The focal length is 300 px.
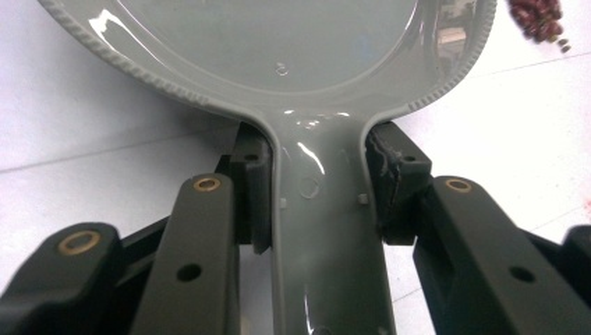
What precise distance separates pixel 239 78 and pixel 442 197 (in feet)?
0.283

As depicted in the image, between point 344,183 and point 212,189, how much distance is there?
4.0 cm

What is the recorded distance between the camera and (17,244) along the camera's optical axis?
0.305 feet

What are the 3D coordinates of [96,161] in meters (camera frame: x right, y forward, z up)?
(-0.070, 0.107, 0.002)

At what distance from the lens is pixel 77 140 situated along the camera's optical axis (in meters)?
0.106

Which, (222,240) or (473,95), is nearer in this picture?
(222,240)

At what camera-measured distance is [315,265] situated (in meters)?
0.083

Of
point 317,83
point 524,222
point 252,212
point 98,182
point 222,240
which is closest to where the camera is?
point 222,240

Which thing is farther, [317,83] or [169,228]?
[317,83]

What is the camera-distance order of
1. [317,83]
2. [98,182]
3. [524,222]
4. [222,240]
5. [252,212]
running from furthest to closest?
[524,222] → [317,83] → [98,182] → [252,212] → [222,240]

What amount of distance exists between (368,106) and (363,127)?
0.59 inches

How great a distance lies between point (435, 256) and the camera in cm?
7.5

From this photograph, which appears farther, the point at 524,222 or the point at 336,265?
the point at 524,222

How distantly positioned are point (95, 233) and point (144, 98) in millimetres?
72

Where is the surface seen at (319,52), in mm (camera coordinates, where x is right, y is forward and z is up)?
(11, 132, 50)

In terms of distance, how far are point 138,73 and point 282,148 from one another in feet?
0.147

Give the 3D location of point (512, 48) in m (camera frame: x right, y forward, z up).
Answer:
(0.142, 0.194, 0.077)

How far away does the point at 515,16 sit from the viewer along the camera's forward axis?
0.665ft

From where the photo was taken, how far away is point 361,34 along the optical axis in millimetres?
138

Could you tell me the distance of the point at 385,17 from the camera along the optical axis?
0.143 m

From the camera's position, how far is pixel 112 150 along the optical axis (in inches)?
4.30

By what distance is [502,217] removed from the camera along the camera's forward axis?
6.8 centimetres

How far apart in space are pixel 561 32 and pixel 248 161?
0.252 m
